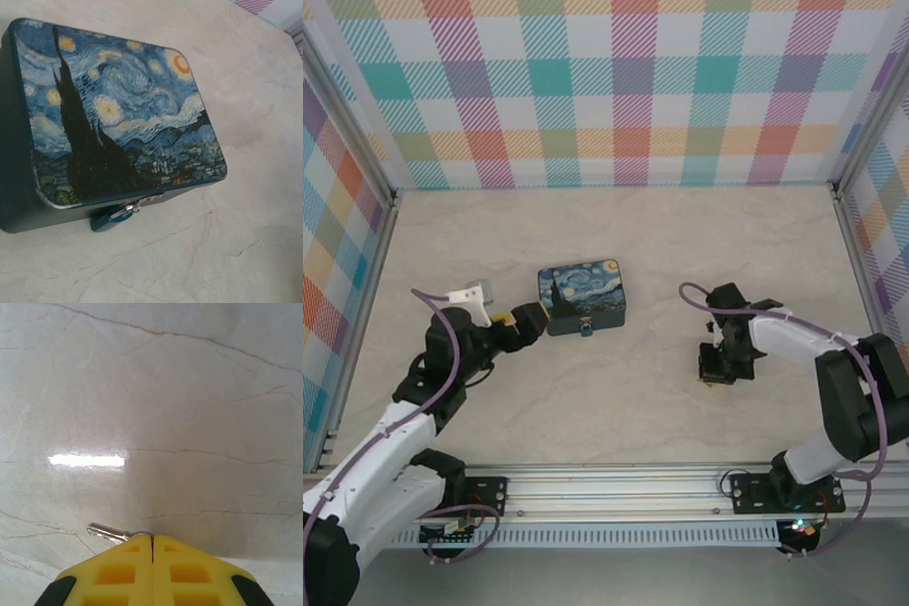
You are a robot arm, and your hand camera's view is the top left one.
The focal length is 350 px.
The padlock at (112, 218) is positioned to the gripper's left.
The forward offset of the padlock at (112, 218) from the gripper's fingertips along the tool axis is 5 inches.
